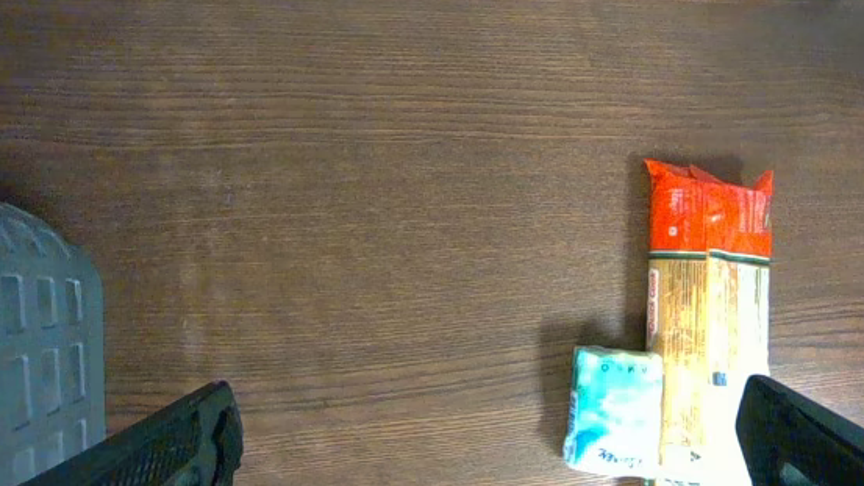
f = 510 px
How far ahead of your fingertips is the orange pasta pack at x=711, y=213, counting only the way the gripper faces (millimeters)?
Around 233 millimeters.
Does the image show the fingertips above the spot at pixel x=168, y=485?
Yes.
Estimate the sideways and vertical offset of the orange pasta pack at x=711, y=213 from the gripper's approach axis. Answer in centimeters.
Right 14.4 centimeters and down 6.6 centimeters.
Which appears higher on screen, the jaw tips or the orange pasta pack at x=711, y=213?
The orange pasta pack at x=711, y=213.
